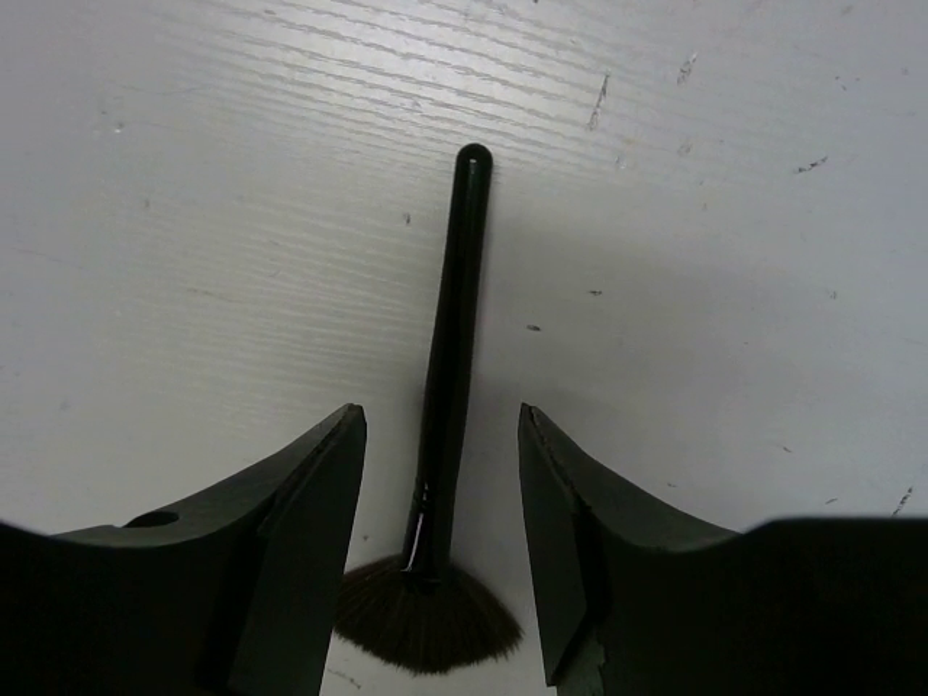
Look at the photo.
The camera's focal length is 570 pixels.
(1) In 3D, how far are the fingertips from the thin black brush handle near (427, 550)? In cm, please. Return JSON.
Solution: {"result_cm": 7.0}
